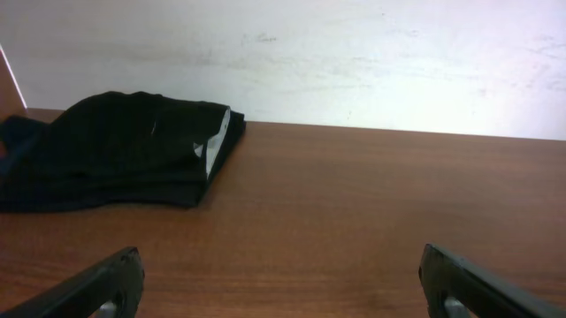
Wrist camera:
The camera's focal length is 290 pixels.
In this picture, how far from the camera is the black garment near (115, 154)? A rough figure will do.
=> ~385 millimetres
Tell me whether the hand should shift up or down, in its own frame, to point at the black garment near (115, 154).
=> down
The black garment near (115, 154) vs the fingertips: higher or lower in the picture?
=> higher
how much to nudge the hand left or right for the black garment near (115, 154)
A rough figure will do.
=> 227 millimetres to the left
